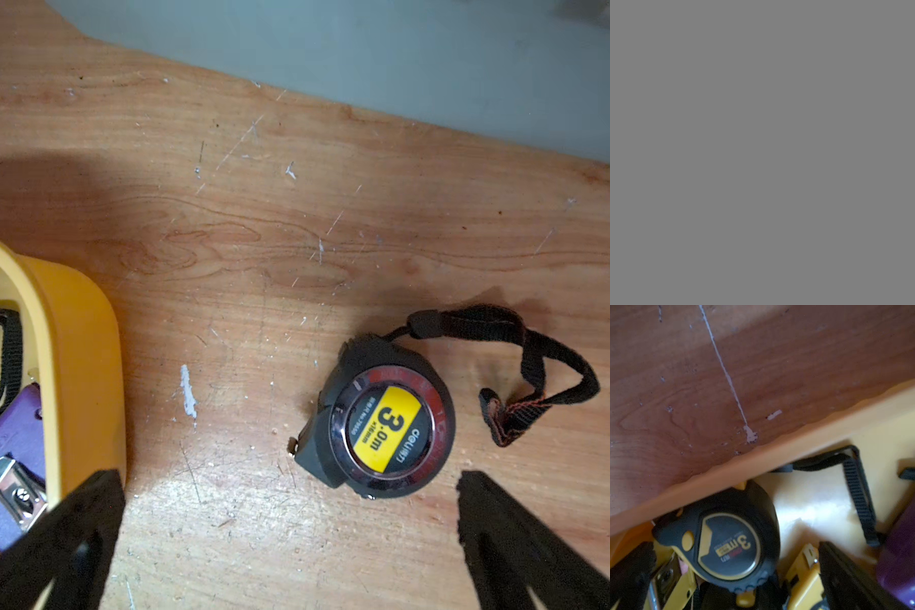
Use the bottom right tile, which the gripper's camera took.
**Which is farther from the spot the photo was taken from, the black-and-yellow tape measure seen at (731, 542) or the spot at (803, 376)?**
The spot at (803, 376).

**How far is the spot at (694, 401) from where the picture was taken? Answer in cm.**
10.8cm.

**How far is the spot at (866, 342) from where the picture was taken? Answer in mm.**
108mm.

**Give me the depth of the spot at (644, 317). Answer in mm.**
93mm.

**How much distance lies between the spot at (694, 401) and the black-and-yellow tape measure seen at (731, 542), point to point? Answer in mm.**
85mm.

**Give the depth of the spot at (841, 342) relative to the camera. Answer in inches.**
4.2in.

